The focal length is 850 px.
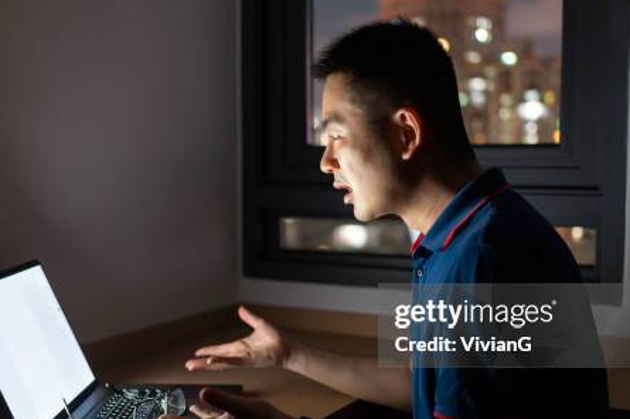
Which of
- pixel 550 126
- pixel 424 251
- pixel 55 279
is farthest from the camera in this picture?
pixel 550 126

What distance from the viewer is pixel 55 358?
1.51 m

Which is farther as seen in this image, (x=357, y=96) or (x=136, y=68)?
(x=136, y=68)

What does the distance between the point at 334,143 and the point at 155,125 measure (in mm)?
817

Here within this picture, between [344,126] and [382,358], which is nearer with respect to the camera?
[344,126]

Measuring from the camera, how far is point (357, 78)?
1.42 metres

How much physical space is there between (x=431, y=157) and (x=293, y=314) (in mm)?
1121

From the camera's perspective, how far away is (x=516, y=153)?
2.18 m

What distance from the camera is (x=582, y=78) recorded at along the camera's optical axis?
2.08 m

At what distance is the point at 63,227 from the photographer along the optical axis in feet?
6.04

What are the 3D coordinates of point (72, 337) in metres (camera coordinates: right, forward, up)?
(-0.47, 1.64, -0.25)

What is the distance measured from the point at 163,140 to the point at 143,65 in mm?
199

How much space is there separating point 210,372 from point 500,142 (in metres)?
0.96

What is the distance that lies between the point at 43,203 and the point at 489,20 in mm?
1476

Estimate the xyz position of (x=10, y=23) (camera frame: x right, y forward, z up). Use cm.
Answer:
(-61, 169, 37)

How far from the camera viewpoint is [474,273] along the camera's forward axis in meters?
1.15

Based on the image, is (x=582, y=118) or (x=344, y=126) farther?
(x=582, y=118)

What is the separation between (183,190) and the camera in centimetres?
226

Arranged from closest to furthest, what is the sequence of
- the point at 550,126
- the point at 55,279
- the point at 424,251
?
the point at 424,251, the point at 55,279, the point at 550,126

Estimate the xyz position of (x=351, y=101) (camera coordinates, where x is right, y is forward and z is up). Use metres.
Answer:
(0.06, 1.42, 0.18)

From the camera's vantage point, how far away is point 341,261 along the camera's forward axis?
2356mm

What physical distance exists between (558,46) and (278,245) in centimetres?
94

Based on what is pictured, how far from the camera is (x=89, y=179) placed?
75.5 inches
